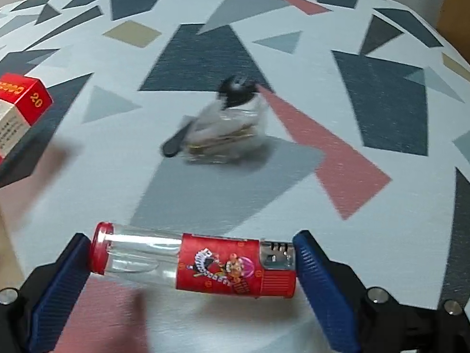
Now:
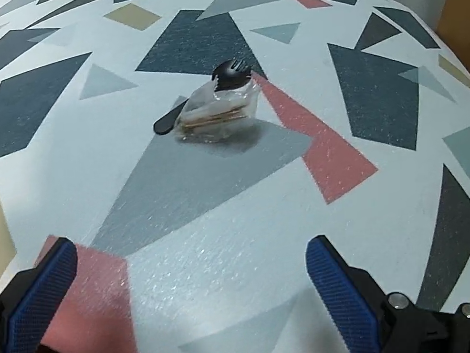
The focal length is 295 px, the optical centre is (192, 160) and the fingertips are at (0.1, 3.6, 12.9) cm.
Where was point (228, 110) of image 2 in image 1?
[237, 129]
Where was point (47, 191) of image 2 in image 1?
[55, 220]
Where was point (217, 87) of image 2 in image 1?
[225, 106]
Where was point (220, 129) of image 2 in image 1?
[230, 149]
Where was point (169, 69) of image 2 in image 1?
[172, 87]
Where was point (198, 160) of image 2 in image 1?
[209, 183]
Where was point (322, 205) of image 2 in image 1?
[338, 222]
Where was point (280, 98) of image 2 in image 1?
[288, 111]
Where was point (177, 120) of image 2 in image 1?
[184, 142]
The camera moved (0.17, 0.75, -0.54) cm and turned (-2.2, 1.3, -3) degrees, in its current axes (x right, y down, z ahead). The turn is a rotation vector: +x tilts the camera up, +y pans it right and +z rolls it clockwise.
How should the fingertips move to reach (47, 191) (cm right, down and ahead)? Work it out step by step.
In image 1: (55, 220)
Lens distortion: too large to triangulate
Depth ≈ 18.4 cm
Right of the camera ≈ -10.0 cm
Down from the camera ≈ 2.2 cm
Offset = (right, down, depth) - fingertips = (-10.0, 2.2, 18.4) - (0.1, 3.6, 12.9) = (-10.1, -1.4, 5.5) cm
Would closing now pinch that exact spot? no
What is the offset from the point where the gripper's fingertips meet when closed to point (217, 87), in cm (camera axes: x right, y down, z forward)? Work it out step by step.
In image 1: (225, 106)
Lens distortion: small
With the camera's turn undone = (225, 106) rotated by (2.2, -1.3, 3) degrees = (222, 96)
Shift in y = 96 - 87 = 9 px, too small to triangulate
Depth ≈ 18.9 cm
Right of the camera = (x - centre x) * depth / focal length = (217 - 192) * 18.9 / 295 = 1.6 cm
Down from the camera = (y - centre y) * depth / focal length = (87 - 160) * 18.9 / 295 = -4.7 cm
Offset = (right, down, depth) - fingertips = (1.6, -4.7, 18.9) - (0.1, 3.6, 12.9) = (1.5, -8.3, 6.0) cm
Would closing now pinch that exact spot? no
